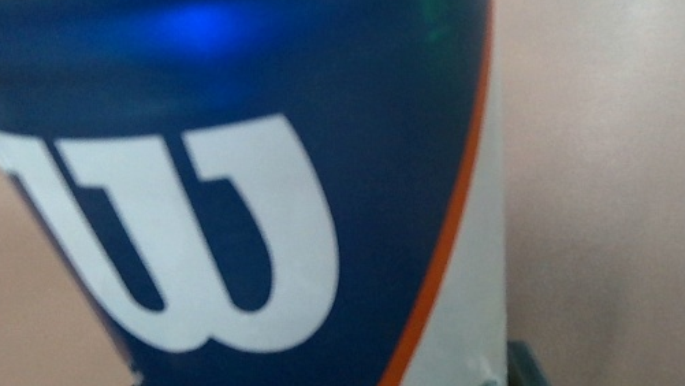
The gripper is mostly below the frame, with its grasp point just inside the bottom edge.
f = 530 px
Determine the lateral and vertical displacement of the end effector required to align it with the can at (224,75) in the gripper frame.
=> Move 1.1 cm left and 8.3 cm up.
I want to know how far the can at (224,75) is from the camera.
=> The depth is 7.0 cm.
